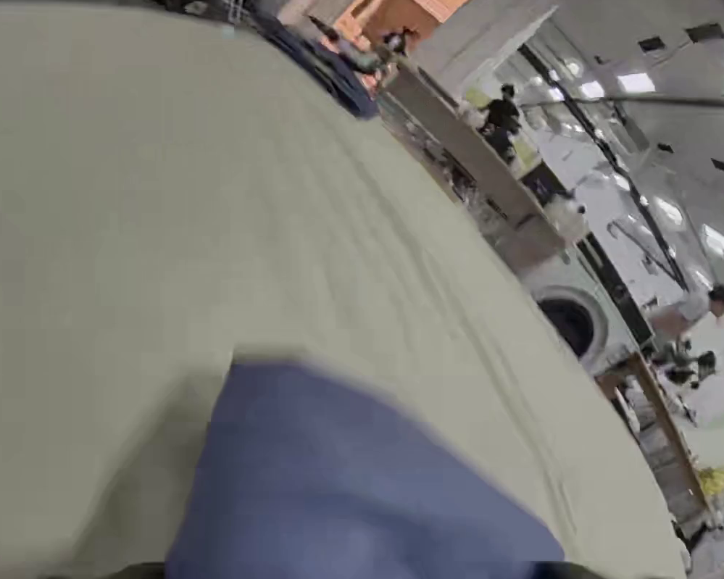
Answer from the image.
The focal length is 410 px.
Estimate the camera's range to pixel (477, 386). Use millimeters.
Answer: I'd say 375 millimeters.
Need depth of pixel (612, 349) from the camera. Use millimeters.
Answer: Estimated at 1554 millimeters.
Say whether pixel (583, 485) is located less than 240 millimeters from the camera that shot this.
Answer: no
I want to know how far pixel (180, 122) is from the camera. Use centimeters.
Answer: Pixel (180, 122) sits about 28.7 centimeters away.
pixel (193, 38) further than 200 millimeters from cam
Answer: yes
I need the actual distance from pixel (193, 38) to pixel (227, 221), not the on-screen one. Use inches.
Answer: I get 14.3 inches.
